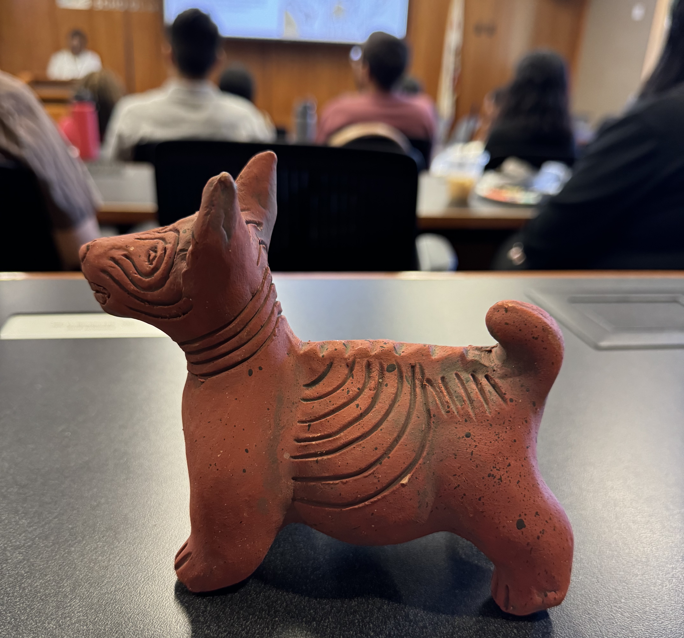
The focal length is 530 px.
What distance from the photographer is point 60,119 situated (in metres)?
2.85

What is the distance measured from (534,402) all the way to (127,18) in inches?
249

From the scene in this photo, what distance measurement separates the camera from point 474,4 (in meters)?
5.72

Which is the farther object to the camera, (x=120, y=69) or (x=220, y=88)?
(x=120, y=69)

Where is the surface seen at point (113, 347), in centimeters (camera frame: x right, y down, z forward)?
(-37, 5, 87)

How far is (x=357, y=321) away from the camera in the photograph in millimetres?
924

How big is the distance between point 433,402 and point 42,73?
21.2 feet

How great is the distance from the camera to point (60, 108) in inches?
125

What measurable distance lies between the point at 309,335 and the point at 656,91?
1.21 metres

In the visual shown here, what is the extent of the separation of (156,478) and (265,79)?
6.10 metres

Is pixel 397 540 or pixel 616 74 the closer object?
pixel 397 540

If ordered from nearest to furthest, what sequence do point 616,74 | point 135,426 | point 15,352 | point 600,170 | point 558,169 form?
point 135,426
point 15,352
point 600,170
point 558,169
point 616,74

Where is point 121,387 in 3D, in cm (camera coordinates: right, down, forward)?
(-32, 10, 77)

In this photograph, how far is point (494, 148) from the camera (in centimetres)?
240

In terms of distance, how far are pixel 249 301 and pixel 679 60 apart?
1463 millimetres

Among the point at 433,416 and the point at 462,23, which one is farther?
the point at 462,23

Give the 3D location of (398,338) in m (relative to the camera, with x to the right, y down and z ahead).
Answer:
(0.09, 0.03, 0.87)

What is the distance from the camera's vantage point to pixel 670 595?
49 centimetres

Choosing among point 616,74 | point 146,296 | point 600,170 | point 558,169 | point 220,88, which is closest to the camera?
point 146,296

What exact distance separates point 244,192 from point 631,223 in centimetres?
131

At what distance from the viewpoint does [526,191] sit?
6.33 ft

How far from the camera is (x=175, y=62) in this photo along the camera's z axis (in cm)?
216

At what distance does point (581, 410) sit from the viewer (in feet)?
2.45
